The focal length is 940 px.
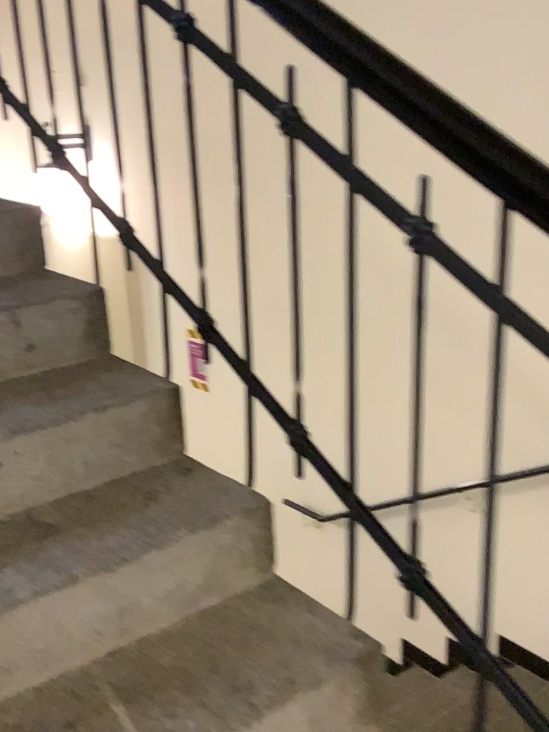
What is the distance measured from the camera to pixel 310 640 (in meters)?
1.55

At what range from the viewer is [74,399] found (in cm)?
187

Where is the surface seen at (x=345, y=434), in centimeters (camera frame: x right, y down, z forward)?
(13, 12, 167)

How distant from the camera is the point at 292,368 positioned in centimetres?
168

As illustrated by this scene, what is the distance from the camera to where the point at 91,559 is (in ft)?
5.15

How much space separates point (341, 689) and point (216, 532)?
35 centimetres

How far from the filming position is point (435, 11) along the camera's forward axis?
11.8 feet

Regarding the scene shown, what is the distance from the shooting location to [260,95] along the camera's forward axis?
1.43 m

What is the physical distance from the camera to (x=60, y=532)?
1651 mm

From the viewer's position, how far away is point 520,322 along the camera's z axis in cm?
123

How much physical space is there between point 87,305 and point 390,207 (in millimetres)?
953

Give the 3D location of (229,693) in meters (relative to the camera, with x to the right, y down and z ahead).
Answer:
(-0.07, 0.50, 1.45)

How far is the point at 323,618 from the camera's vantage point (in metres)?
1.60

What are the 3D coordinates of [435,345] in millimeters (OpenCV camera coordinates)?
(644, -82, 3745)
